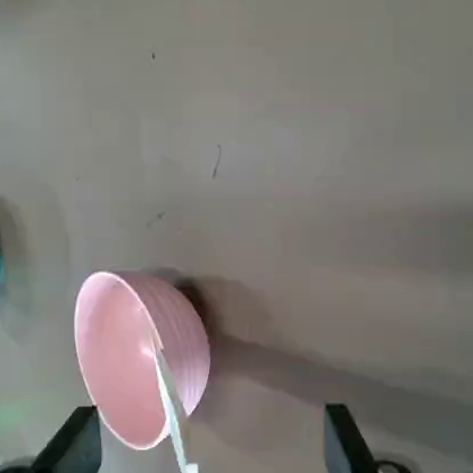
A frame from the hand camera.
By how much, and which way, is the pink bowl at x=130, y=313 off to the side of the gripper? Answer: left by 3.0 inches
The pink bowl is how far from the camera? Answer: 13.2 inches
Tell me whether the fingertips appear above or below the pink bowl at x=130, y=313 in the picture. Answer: below
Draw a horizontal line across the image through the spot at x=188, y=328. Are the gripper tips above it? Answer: no
